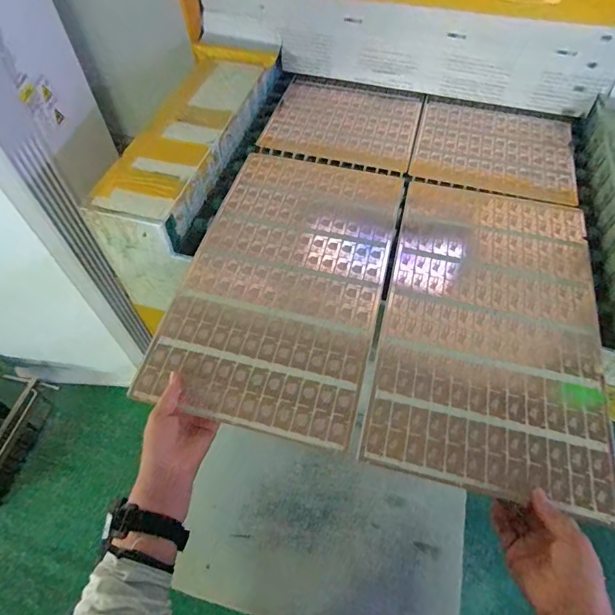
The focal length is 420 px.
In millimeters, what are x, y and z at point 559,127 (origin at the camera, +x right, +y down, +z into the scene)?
(551, -394, 917)

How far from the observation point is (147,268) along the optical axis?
29.59 inches

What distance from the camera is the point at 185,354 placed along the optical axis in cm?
59.2

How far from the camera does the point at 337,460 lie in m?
0.981

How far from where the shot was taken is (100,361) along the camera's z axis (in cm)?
182.3

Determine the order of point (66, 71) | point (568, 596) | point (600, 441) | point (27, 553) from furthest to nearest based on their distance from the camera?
point (27, 553) → point (66, 71) → point (600, 441) → point (568, 596)

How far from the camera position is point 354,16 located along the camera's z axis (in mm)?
901

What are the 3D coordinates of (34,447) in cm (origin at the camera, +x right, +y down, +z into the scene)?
(-96.8, 49.8, 148.7)

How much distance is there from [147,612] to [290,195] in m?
0.632

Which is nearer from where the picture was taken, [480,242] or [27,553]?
[480,242]

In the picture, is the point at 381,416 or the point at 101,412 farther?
the point at 101,412

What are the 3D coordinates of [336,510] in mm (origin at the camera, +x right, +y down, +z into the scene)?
(65, 453, 934)

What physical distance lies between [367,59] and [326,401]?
2.628 ft

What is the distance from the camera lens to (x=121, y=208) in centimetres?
66.9

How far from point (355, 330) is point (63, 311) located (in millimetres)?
1508

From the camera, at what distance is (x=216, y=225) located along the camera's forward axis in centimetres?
72.2

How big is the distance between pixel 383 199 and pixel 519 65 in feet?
1.440

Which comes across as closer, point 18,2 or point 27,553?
point 18,2

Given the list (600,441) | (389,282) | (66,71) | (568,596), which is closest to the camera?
(568,596)

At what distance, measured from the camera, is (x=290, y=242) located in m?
0.700

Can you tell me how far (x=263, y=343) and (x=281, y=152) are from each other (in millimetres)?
444

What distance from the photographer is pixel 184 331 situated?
0.611 metres

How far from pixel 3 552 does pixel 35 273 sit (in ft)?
3.105
